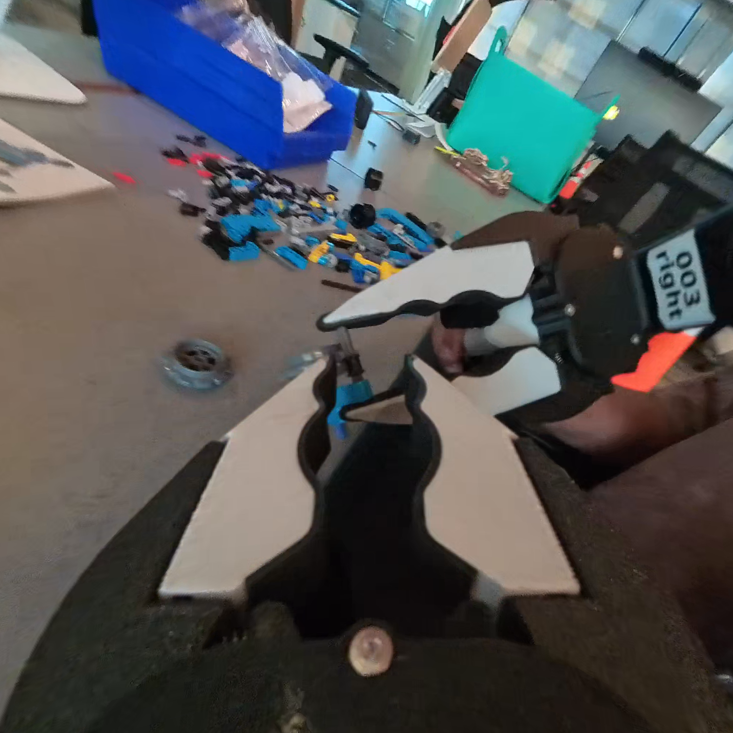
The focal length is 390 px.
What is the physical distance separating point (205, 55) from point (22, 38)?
0.805 feet

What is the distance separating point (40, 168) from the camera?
348 mm

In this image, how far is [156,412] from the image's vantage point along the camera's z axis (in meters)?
0.23

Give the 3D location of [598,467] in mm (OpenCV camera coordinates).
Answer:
(225, 99, 366)

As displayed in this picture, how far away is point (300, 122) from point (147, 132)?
204mm

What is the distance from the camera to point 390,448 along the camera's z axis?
9.83 inches

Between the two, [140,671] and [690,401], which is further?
[690,401]

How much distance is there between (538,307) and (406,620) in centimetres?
16.2

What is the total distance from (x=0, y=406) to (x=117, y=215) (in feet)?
0.70

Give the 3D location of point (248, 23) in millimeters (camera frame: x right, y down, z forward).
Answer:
(-156, -454, 569)

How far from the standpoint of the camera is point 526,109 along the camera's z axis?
1.21 m

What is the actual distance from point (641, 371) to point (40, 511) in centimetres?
123.9

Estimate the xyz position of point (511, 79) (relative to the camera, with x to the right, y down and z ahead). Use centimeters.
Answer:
(42.6, -82.8, 120.3)

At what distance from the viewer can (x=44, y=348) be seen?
229mm

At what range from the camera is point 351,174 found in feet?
2.27

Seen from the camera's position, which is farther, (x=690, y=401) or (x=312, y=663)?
(x=690, y=401)

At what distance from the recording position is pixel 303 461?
8.7cm

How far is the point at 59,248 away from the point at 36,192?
68 millimetres

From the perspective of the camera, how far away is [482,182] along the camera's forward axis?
1117 mm

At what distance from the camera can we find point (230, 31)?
58.4 cm
